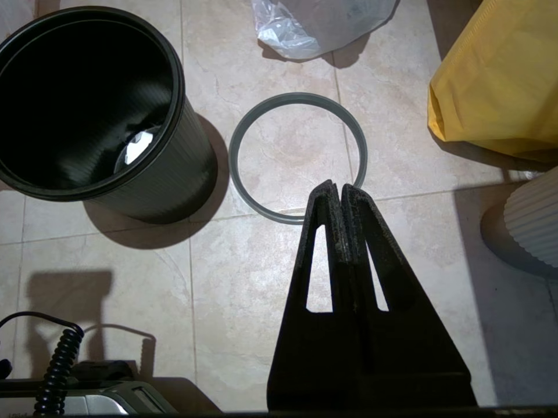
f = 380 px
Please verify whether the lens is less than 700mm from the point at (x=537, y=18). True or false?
True.
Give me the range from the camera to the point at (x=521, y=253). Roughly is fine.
About 554mm.
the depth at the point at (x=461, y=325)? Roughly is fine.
About 601mm.
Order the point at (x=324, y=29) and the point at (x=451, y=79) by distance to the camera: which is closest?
The point at (x=451, y=79).
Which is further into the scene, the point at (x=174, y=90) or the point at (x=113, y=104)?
The point at (x=113, y=104).
